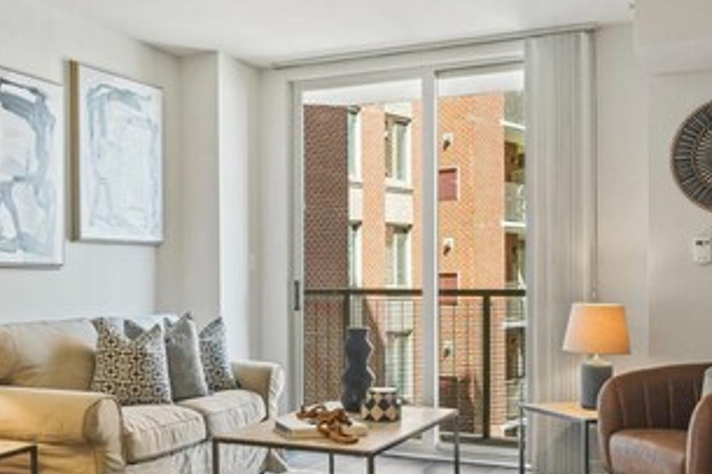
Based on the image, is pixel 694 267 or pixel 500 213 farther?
pixel 500 213

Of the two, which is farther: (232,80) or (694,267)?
(232,80)

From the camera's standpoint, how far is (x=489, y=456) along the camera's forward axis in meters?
5.64

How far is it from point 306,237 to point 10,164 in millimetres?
2288

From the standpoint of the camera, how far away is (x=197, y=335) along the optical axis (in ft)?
15.6

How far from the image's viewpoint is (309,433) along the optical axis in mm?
3604

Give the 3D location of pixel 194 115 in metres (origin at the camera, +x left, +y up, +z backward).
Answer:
(1.00, 0.75, -5.69)

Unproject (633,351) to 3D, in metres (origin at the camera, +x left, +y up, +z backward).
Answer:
(-1.48, -0.62, -5.15)

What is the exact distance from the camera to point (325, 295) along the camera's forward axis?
6153 mm

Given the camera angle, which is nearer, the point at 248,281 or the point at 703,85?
the point at 703,85

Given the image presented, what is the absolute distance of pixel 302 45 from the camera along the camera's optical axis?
5534 mm

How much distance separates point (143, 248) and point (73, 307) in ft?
2.51

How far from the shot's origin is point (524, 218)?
576 centimetres

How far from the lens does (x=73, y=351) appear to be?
434 cm

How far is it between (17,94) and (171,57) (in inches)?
58.6

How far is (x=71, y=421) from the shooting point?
3.53 metres

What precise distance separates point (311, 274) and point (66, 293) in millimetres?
1876

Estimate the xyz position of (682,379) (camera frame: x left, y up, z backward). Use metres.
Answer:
(-1.49, -0.66, -4.44)

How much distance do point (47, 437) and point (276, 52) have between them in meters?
2.96

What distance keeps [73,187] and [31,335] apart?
93 centimetres

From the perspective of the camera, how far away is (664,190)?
16.3 feet
